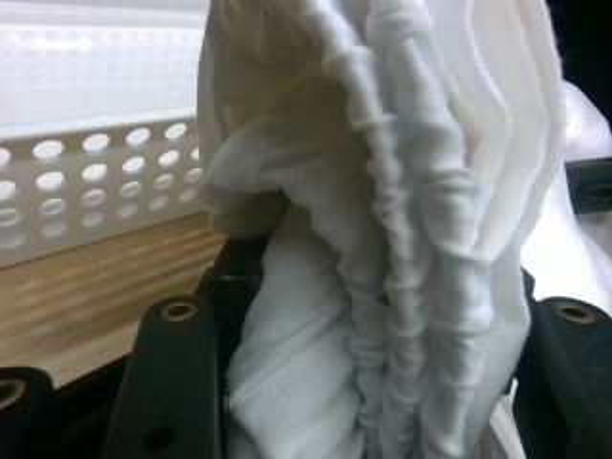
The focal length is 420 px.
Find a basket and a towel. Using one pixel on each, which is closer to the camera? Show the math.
Basket: pixel (52, 132), depth: about 12.7 cm
Towel: pixel (383, 102), depth: about 5.7 cm
Compare the depths: 5.7 < 12.7
Answer: towel
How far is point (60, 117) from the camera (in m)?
0.23
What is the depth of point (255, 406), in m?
0.06
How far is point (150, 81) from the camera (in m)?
0.28
